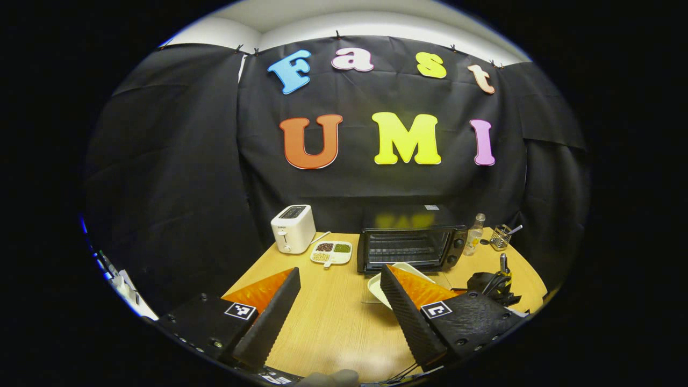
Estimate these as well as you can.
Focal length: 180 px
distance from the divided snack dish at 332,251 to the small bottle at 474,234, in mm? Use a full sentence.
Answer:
The real-world distance between the divided snack dish at 332,251 and the small bottle at 474,234 is approximately 560 mm.
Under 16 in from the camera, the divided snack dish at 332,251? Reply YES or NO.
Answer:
NO
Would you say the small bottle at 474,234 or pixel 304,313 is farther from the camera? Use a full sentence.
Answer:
Comparing the small bottle at 474,234 with pixel 304,313, the object at greater depth is the small bottle at 474,234.
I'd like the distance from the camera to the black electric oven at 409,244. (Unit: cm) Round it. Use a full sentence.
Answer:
In this image, the depth of the black electric oven at 409,244 is roughly 59 cm.
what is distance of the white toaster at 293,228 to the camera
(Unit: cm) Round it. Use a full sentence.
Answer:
The white toaster at 293,228 has a depth from the camera of 60 cm.
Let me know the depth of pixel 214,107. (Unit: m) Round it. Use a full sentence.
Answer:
The distance between the lens and pixel 214,107 is 0.54 m.
